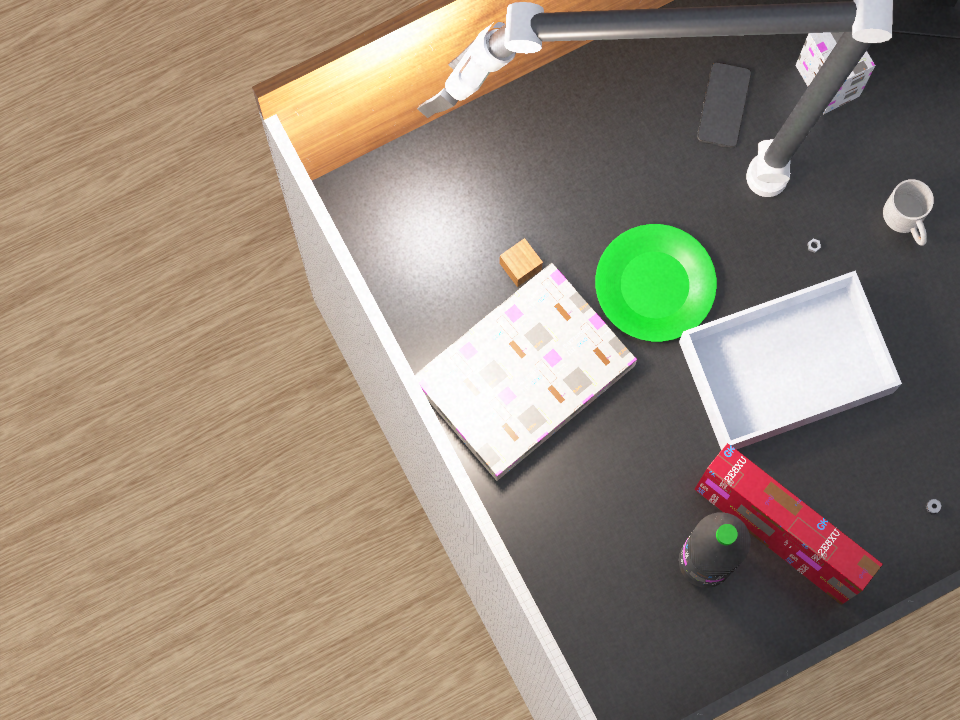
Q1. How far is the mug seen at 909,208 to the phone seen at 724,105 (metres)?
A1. Taking depth into account, the mug seen at 909,208 and the phone seen at 724,105 are 0.35 meters apart.

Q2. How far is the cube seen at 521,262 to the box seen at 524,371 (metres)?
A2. Taking depth into account, the cube seen at 521,262 and the box seen at 524,371 are 0.18 meters apart.

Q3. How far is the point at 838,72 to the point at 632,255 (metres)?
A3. Taking depth into account, the point at 838,72 and the point at 632,255 are 0.63 meters apart.

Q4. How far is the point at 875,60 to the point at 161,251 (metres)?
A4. Taking depth into account, the point at 875,60 and the point at 161,251 are 1.55 meters apart.

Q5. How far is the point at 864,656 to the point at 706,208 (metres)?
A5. Taking depth into account, the point at 864,656 and the point at 706,208 are 1.11 meters apart.

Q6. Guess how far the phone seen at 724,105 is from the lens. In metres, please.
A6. The phone seen at 724,105 has a depth from the camera of 3.74 meters.

